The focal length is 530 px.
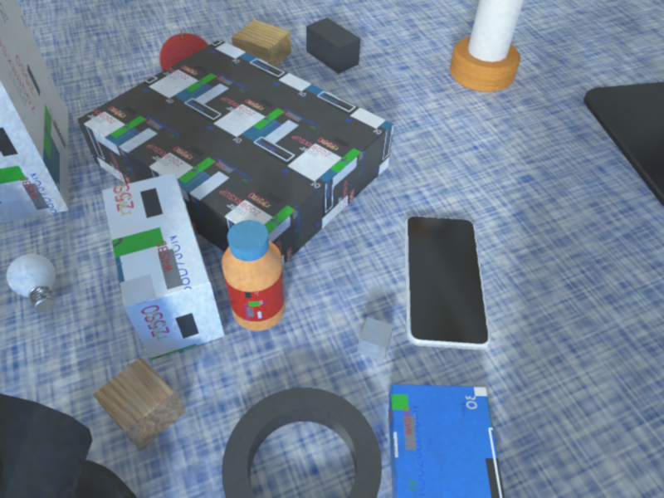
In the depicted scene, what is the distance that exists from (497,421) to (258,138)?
33.6 centimetres

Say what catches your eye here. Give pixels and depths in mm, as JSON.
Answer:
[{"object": "bulb", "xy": [33, 280], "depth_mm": 450}, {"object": "box", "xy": [242, 144], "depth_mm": 520}, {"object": "cube", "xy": [374, 339], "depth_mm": 431}, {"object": "bottle", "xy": [254, 276], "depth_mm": 403}]

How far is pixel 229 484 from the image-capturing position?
1.174 feet

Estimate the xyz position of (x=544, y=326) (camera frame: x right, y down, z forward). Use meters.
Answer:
(0.188, 0.068, 0.469)

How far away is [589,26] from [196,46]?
581 mm

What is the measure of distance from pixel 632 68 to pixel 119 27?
2.371 ft

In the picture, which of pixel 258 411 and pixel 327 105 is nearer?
pixel 258 411

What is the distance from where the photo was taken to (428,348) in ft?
1.485

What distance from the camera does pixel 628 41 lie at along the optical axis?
2.537 ft

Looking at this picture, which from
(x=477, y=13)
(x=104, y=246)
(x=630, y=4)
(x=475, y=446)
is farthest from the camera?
(x=630, y=4)

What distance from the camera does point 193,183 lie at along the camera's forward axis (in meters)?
0.485

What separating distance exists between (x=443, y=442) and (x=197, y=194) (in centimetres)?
29.1

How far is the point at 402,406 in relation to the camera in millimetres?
392

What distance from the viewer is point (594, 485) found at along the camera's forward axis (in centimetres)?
38.6

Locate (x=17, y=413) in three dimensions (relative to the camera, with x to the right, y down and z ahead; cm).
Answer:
(-14.8, 7.7, 25.0)

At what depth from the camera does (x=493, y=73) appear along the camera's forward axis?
66.1cm

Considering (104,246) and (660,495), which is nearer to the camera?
(660,495)

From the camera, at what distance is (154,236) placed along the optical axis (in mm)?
419
